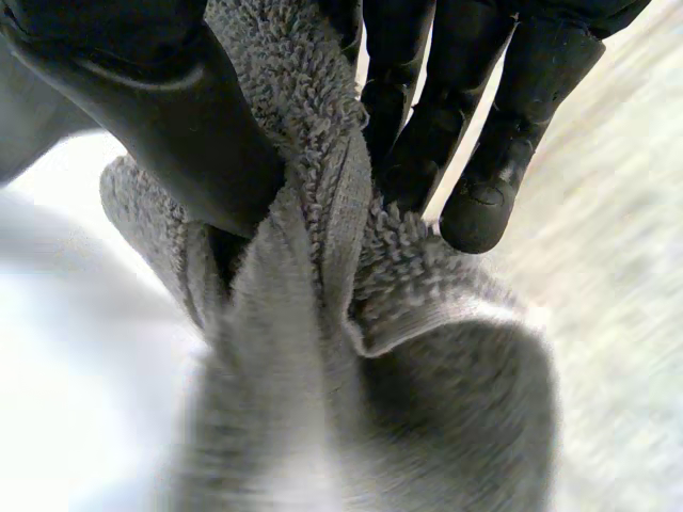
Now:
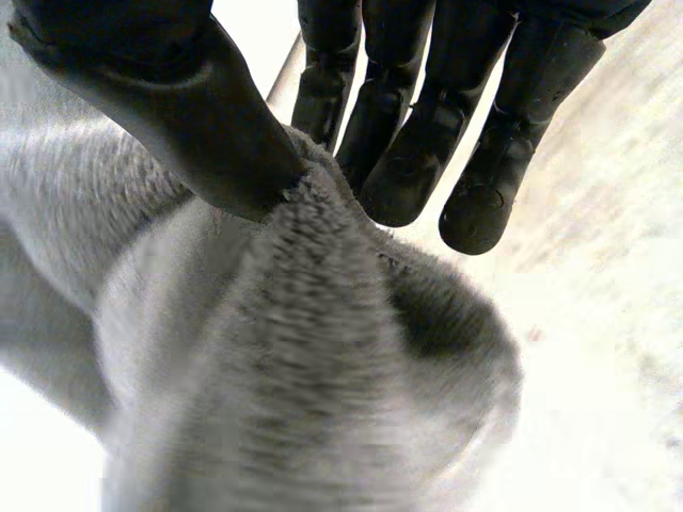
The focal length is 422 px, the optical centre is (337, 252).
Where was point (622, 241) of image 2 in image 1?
[542, 334]
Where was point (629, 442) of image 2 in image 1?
out of view
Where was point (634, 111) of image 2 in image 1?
[555, 208]
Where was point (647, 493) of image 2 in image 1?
out of view
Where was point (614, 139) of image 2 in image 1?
[536, 231]
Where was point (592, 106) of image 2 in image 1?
[517, 197]
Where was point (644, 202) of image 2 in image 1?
[562, 296]
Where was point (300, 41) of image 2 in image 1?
hidden
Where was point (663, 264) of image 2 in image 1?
[579, 361]
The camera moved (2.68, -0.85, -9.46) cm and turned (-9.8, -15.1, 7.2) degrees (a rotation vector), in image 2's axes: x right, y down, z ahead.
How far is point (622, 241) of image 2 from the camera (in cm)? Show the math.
In image 1: (542, 334)
Lens distortion: small
Corrected for the turn = (542, 334) rotated by (9.8, 15.1, -7.2) degrees = (705, 231)
Parallax in x = 705 - 622 = 83 px
Pixels from centre = 705 - 337 = 368 px
Depth = (focal length · move right - pixels from centre · move ahead) / parallax = (422 · 2.68 - 368 · (-9.46)) / 83 = (1130.96 - (-3481.28)) / 83 = 4612.24 / 83 = 55.6 cm
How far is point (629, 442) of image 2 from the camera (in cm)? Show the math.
In image 1: out of view, so can't triangulate
Depth by eye ≈ 56.9 cm
